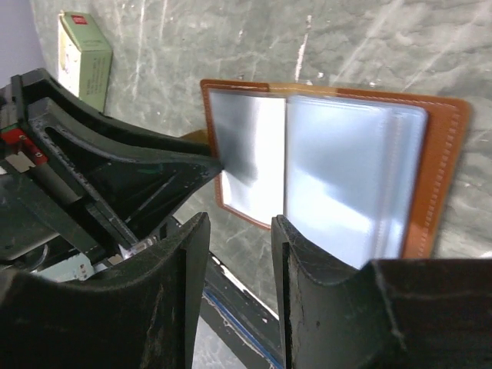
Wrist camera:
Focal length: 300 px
**From the fingertips, how far forward (along the gripper axis) is the small box at column 84, row 49? Tell me briefly.**
208mm or so.

**What's the straight-line gap from fingertip to the brown card holder at column 448, row 113? Tell me briefly.**
Approximately 99mm.

**How far left/right must the TCP travel to sit in line with the small box at column 84, row 49? Tell me briefly.**
Something like 164mm left.

